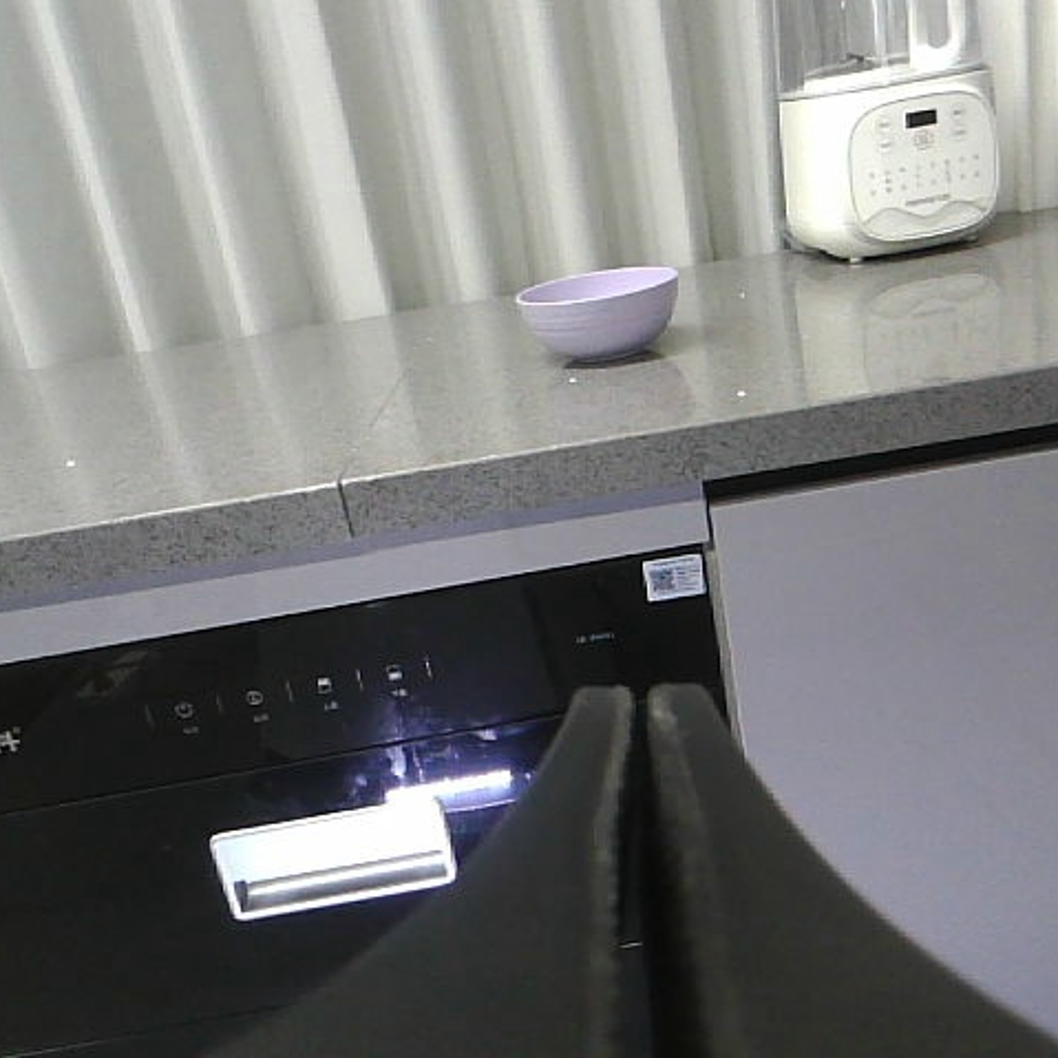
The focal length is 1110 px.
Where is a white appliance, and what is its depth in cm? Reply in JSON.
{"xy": [880, 76], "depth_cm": 108.2}
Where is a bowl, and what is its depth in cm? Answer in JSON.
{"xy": [595, 316], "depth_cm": 85.0}
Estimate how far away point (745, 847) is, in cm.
8.6
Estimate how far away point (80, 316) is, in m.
1.326
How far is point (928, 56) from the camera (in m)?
1.089
